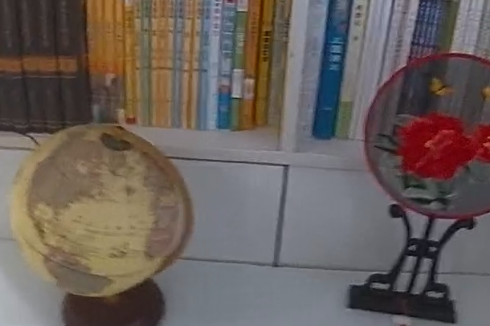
(1) In normalised coordinates running from -1 at the left edge to +1 at the right edge, is the globe's horizontal coordinate negative or positive?
Solution: negative
(2) If a grasp were aimed at the exact centre of this view, on which side of the gripper would the fan stand located at (x=379, y=293) be, left or right?
Solution: right
